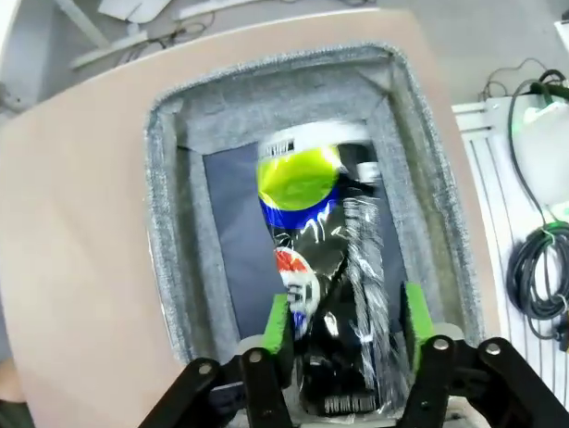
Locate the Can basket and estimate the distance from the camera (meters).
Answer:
(166, 224), 0.245 meters

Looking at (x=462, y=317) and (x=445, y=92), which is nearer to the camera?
(x=462, y=317)

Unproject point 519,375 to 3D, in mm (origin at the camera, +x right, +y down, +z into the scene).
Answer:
(68, 47, 72)

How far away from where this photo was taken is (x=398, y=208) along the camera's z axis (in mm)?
291

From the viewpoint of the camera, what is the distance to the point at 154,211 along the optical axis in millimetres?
239

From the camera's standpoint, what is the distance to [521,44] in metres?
1.099

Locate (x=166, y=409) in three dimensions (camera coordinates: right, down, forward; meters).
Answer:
(-0.033, 0.055, 0.079)

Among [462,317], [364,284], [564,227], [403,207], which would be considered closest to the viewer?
[364,284]

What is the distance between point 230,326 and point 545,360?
505 mm

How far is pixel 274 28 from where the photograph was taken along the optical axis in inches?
13.46

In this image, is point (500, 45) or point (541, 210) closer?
point (541, 210)

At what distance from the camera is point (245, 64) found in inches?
10.01

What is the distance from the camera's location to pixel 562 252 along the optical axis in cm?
39.4

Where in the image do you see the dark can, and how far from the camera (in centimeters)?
(315, 270), 13.8 centimeters

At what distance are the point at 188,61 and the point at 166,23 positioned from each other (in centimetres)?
113.7

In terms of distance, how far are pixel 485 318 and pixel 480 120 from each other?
1.022 feet

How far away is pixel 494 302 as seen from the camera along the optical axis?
0.915 ft

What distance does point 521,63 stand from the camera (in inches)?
42.81

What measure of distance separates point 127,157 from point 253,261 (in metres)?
0.181
